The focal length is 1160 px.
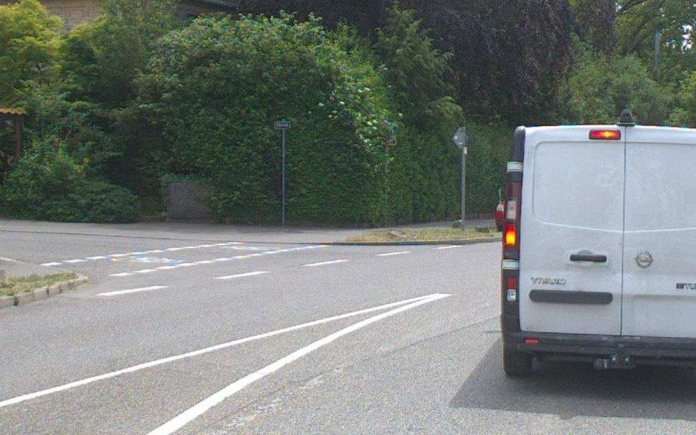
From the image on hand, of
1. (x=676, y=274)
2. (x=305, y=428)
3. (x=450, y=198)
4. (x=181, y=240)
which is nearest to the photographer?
(x=305, y=428)

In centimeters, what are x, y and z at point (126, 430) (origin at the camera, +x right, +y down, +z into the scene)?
(-131, 121, 717)

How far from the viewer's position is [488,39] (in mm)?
37942

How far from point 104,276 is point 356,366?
34.7ft

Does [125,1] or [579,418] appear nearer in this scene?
[579,418]

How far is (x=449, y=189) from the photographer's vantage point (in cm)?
3818

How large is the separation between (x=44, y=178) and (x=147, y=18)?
262 inches

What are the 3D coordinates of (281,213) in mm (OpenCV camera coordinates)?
(-1840, -109, 32897)

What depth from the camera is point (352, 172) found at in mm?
33219

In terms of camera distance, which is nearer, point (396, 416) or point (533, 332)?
point (396, 416)

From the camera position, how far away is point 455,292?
15585 millimetres

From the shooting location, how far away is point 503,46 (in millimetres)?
39517

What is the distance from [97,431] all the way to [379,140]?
1059 inches

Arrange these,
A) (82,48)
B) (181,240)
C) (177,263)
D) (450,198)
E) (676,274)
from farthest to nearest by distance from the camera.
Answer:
(450,198) → (82,48) → (181,240) → (177,263) → (676,274)

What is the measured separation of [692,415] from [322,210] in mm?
25620

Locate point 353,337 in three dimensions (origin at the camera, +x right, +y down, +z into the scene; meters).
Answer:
(0.06, 1.09, 11.17)

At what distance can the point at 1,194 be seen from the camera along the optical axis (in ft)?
103

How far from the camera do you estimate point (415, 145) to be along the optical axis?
1420 inches

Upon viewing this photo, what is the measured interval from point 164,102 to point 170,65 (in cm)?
100

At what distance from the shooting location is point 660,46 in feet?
228

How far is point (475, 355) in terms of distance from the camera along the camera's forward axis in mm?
10078

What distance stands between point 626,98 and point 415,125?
793 inches

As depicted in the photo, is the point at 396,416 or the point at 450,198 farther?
the point at 450,198
